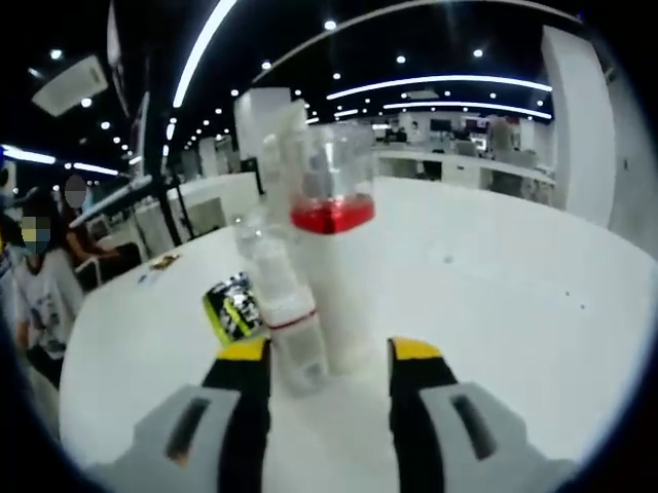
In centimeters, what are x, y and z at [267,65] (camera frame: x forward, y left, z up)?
(261.0, 105.9, 309.2)

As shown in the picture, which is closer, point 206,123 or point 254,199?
point 254,199

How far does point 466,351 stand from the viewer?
0.139m

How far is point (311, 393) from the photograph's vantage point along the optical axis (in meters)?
0.131

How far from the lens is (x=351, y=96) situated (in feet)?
15.451

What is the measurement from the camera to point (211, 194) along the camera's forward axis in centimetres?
161.0

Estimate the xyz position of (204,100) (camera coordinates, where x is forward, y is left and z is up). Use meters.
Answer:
(3.364, 2.794, 3.234)

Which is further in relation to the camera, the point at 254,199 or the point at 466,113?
the point at 466,113

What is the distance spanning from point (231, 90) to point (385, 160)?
3.780 meters

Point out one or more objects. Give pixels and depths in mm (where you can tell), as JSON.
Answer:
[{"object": "white pump bottle", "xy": [334, 276], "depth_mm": 104}, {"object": "tall white tube", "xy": [269, 145], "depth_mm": 131}, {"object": "white counter", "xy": [514, 309]}, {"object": "small clear bottle", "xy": [282, 309]}, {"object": "flat green packet", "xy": [230, 306], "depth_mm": 225}]

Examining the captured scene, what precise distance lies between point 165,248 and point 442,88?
6496 millimetres

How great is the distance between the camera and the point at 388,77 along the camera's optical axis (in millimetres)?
3718

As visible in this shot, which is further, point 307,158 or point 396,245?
point 396,245

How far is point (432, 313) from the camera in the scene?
188mm

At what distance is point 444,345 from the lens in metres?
0.152

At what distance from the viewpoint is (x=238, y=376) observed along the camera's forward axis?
6.4 centimetres

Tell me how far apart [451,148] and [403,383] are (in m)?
3.879

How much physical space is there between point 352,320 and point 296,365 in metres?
0.042
